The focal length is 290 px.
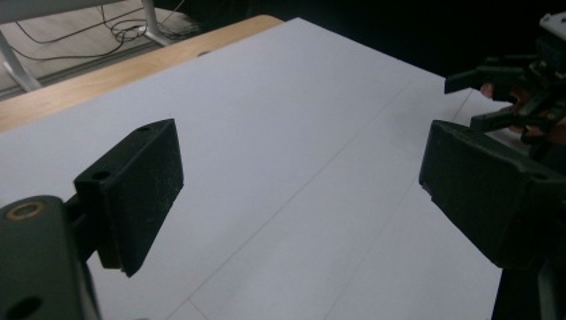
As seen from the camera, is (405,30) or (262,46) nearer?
(262,46)

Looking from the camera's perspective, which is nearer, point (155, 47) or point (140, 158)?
point (140, 158)

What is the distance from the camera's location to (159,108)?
0.39 meters

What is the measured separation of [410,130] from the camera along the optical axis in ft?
1.38

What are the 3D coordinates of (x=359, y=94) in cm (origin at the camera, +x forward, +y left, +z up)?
(47.2, -12.5, 10.8)

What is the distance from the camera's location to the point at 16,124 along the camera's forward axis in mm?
369

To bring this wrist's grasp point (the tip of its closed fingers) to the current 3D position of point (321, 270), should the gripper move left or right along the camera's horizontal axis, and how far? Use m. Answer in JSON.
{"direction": "right", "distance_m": 0.029}

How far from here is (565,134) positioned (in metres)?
0.36

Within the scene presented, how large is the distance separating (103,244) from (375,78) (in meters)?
0.52

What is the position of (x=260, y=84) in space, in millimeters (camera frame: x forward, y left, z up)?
(456, 35, 119)

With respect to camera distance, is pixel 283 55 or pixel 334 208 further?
pixel 283 55

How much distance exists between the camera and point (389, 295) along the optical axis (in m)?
0.25

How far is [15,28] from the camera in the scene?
181.2 cm

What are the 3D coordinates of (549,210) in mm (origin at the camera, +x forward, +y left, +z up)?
(64, -60, -11)

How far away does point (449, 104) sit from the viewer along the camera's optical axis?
0.48 meters

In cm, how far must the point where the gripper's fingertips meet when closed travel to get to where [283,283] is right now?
17.6

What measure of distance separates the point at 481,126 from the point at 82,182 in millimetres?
384

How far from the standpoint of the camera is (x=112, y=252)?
0.07 m

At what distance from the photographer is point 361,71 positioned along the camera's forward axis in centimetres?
52.8

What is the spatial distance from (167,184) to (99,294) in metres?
0.20

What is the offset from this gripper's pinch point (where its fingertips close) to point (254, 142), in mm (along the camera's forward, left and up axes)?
(256, 41, 18)

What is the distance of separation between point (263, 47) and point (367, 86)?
8.23 inches

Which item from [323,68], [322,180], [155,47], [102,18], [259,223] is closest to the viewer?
[259,223]

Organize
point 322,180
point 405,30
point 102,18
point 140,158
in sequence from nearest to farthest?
point 140,158 < point 322,180 < point 405,30 < point 102,18

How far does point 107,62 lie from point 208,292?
187.4 cm

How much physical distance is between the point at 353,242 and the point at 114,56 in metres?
1.96

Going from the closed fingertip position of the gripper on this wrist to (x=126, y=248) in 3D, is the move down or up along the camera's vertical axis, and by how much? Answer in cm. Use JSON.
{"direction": "down", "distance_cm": 2.6}
